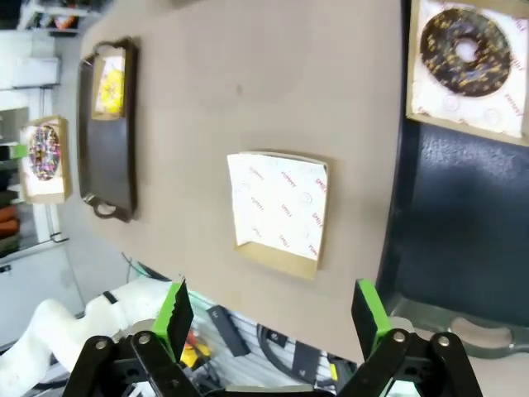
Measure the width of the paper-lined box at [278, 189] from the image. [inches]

4.8 inches.

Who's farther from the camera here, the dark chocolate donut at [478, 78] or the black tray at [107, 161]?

The black tray.

